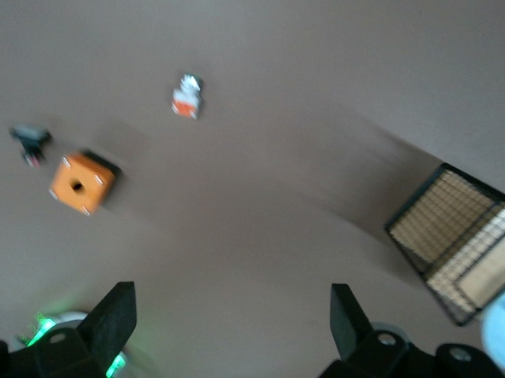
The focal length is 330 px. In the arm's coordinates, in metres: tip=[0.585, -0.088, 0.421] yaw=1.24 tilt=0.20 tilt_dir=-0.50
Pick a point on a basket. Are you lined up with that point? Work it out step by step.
Basket: at (460, 241)
Spot straight below the gripper: (255, 143)
Offset right in the picture ≈ 0.285 m
Offset up in the picture ≈ -0.113 m
Picture right, in the arm's axes = (cos(yaw), sin(yaw)) = (cos(1.24), sin(1.24)) = (0.325, 0.946)
Picture up, in the arm's axes = (-sin(yaw), cos(yaw)) = (-0.946, 0.325)
Move = offset right × picture right + offset up × picture up = 0.285 × (0.325, 0.946) + (-0.113) × (-0.946, 0.325) = (0.200, 0.233) m
New position = tip + move = (0.585, -0.088) + (0.200, 0.233) = (0.785, 0.145) m
Length of the move = √(0.200² + 0.233²) = 0.307 m
Lined up (within 0.02 m)? 0.307 ≥ 0.02, so no
